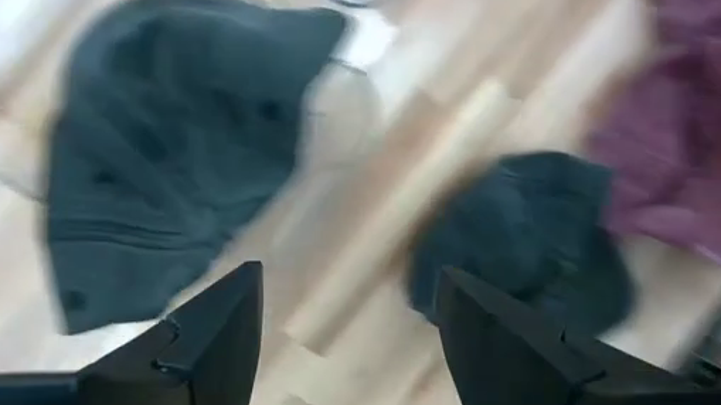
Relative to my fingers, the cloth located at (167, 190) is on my left.
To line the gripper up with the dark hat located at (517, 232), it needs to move 155 mm right.
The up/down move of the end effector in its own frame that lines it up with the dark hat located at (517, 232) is 95 mm down.
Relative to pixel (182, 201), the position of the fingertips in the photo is lower.
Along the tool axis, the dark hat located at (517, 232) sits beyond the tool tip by 259 mm.
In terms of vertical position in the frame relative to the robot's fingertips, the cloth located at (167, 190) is further up.
